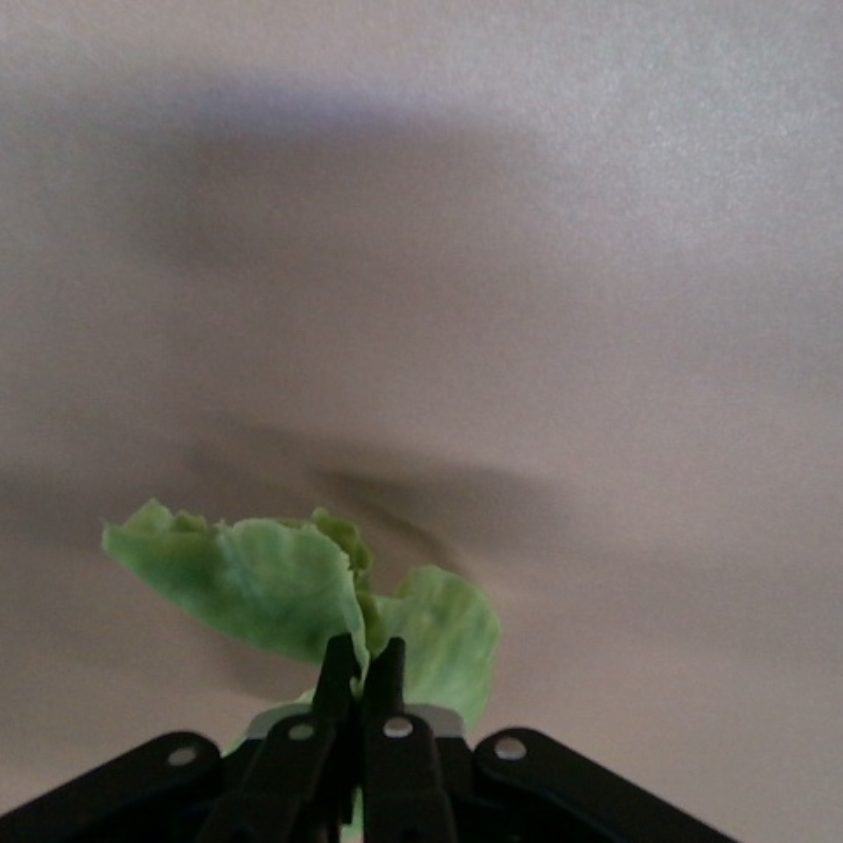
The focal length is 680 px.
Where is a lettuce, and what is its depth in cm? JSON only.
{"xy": [285, 583], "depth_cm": 15.2}
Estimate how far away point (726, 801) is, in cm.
24.5
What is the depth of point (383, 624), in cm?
15.6
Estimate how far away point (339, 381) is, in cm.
19.1
